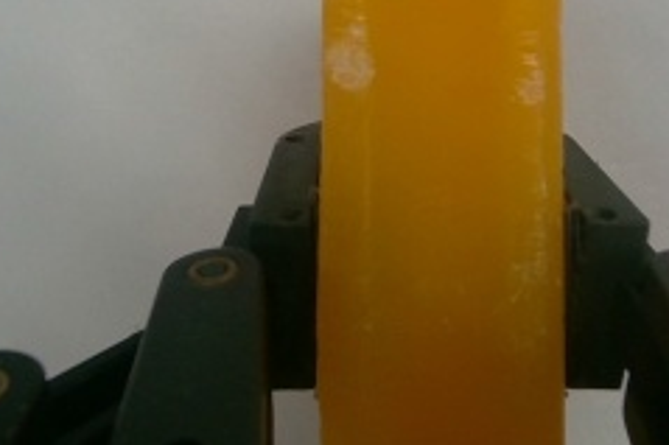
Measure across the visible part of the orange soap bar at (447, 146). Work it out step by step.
Physical span ≈ 3.0 cm
Edge pixels: (323, 146), (558, 146)
Apparent span = 558 - 323 = 235 px
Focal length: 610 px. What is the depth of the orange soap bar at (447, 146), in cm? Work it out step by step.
Depth = focal length · physical span / apparent span = 610 · 3.0 / 235 = 7.8 cm
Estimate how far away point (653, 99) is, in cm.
15.9
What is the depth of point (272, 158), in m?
0.096
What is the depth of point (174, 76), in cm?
15.9
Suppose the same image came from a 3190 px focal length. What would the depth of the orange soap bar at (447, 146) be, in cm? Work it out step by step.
Depth = focal length · physical span / apparent span = 3190 · 3.0 / 235 = 40.7 cm
